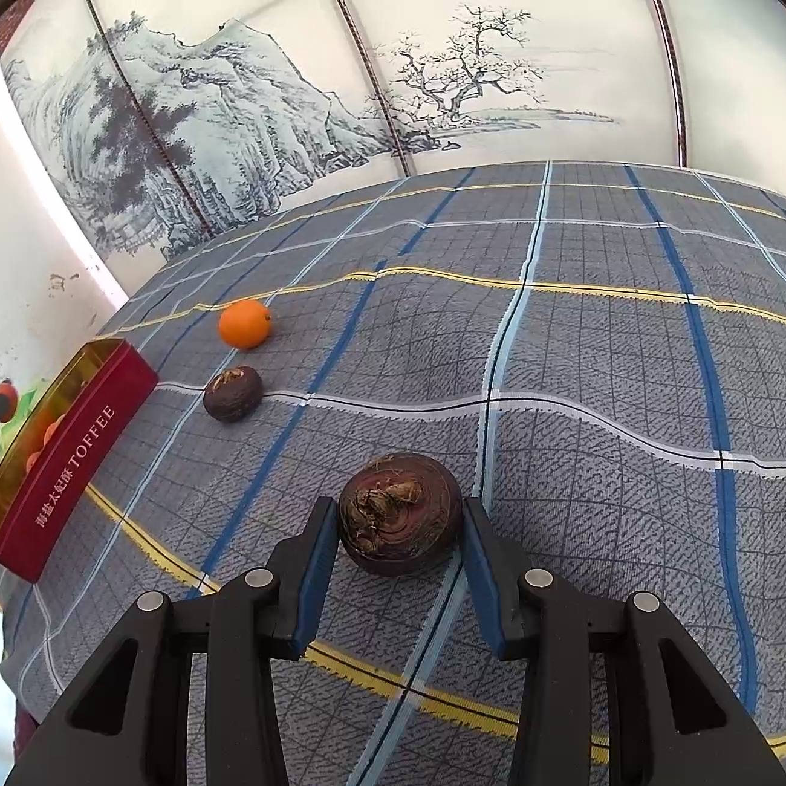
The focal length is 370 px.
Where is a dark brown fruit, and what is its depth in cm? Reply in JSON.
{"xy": [399, 511], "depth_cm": 10.9}
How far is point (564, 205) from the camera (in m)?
0.28
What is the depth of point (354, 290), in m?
0.26
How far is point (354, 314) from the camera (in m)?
0.24
